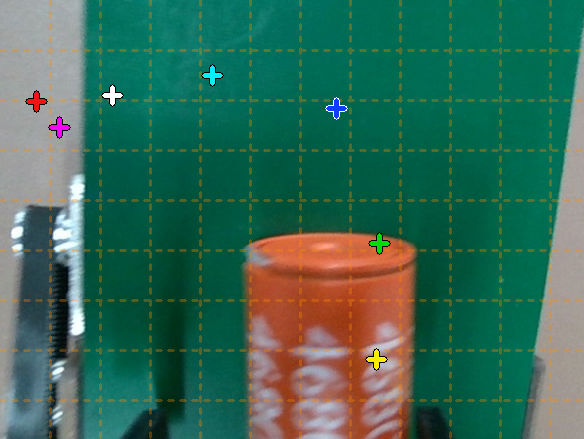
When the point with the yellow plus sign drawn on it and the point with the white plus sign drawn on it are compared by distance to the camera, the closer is the point with the yellow plus sign drawn on it.
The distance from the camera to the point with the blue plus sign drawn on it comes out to 15.4 cm.
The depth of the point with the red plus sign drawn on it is 21.0 cm.
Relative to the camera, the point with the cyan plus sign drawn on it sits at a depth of 14.7 cm.
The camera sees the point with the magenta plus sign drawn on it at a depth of 21.2 cm.
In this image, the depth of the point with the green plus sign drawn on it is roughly 14.1 cm.
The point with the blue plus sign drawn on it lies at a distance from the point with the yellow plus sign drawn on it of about 7.4 cm.
